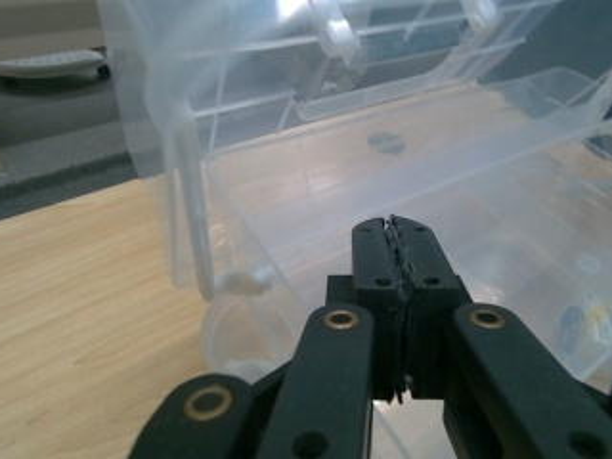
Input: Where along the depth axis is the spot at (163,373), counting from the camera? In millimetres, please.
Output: About 308 millimeters.
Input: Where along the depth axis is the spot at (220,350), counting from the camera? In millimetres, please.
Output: About 319 millimeters.
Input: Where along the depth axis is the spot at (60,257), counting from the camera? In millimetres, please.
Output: About 381 millimeters.
